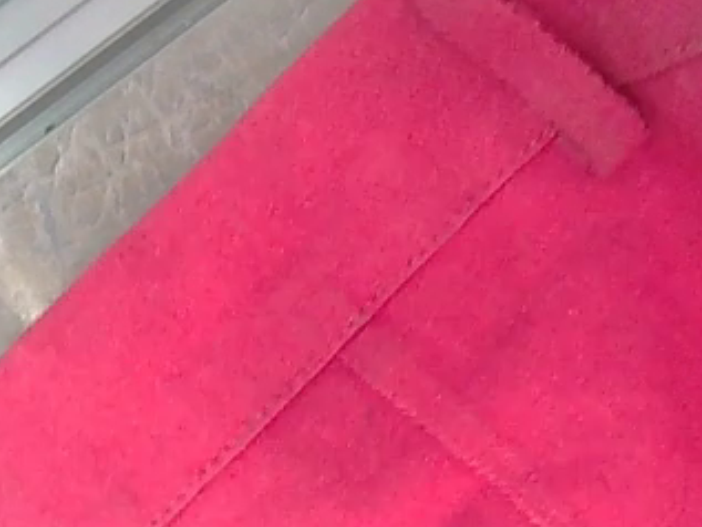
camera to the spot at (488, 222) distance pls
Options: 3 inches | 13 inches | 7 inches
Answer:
7 inches
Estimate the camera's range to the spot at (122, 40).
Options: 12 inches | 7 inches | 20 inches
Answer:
7 inches
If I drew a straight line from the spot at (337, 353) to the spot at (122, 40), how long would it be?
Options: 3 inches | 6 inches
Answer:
3 inches
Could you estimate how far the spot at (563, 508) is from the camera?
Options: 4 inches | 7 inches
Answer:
7 inches
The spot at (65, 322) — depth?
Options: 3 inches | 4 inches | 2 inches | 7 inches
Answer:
7 inches
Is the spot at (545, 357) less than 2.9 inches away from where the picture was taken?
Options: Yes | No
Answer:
No
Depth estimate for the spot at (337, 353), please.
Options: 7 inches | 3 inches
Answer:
7 inches
